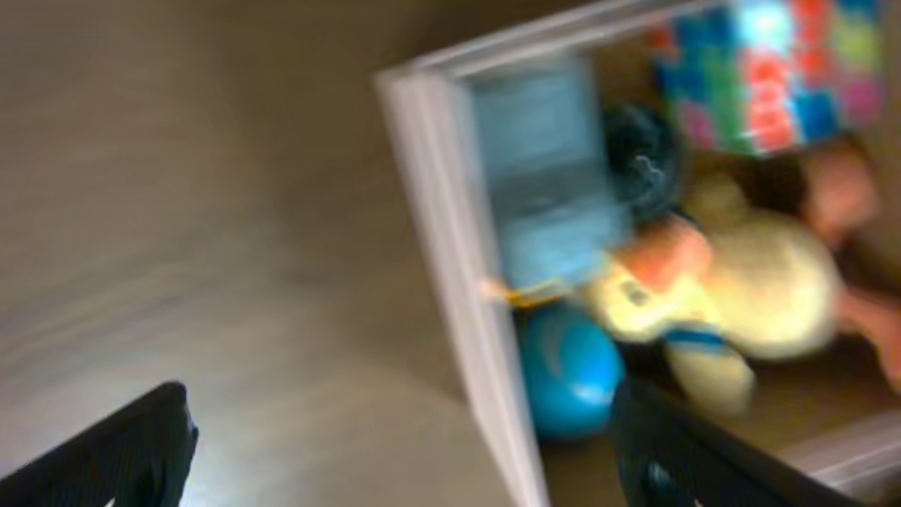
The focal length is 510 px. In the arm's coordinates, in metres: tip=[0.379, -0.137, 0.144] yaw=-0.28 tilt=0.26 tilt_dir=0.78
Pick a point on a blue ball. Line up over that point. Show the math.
Blue ball: at (571, 362)
Where the gripper would land: (362, 226)
Gap right in the picture ≈ 0.090 m
Gap up in the picture ≈ -0.054 m
Picture right, in the arm's axes = (cos(yaw), sin(yaw)) = (cos(-0.28), sin(-0.28)) = (0.961, -0.276)
Picture up, in the arm's axes = (-sin(yaw), cos(yaw)) = (0.276, 0.961)
Move = gap right × picture right + gap up × picture up = 0.090 × (0.961, -0.276) + (-0.054) × (0.276, 0.961) = (0.072, -0.077) m
New position = tip + move = (0.379, -0.137) + (0.072, -0.077) = (0.451, -0.214) m
Length of the move = √(0.072² + (-0.077)²) = 0.105 m
Lined up before the move (within 0.02 m)? 0.105 ≥ 0.02, so no
